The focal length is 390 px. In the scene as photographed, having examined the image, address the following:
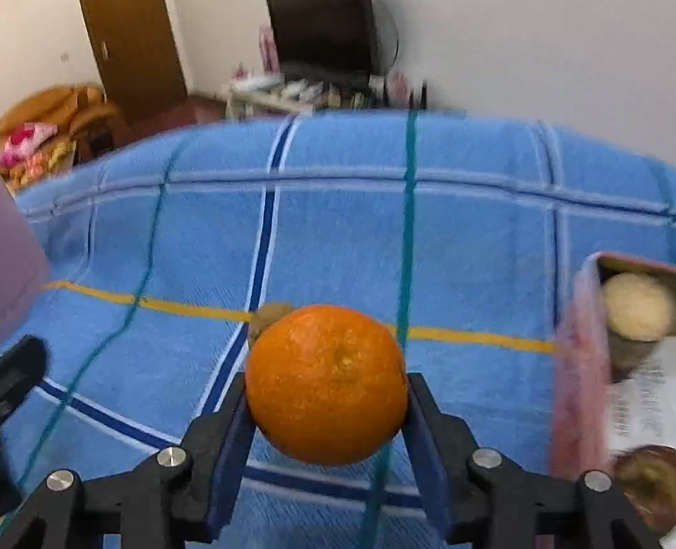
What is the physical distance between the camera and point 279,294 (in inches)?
8.13

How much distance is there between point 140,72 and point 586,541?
4.58m

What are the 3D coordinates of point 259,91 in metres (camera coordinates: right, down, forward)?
(-0.418, -0.987, 1.896)

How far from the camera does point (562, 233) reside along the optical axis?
7.26 inches

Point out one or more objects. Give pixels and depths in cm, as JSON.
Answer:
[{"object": "pale round fruit", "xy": [637, 305], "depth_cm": 12.9}, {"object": "blue checked cloth", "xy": [321, 226], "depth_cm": 21.4}, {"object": "pink box", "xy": [577, 353], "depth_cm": 12.4}]

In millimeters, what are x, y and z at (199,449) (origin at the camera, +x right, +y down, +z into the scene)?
(-30, 39, 76)

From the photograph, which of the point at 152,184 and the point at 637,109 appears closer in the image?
the point at 152,184

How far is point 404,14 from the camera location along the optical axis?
4.316ft

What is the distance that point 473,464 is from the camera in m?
0.07

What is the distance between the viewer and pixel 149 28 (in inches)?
125.96

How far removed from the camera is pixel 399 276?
0.20 m

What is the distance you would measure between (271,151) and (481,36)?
1296 mm

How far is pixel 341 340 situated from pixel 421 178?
135 mm

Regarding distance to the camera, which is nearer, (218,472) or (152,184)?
(218,472)

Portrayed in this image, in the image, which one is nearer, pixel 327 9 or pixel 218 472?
pixel 218 472

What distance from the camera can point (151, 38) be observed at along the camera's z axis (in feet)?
10.71

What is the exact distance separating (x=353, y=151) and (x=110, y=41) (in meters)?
4.39

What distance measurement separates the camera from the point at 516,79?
1.11 meters
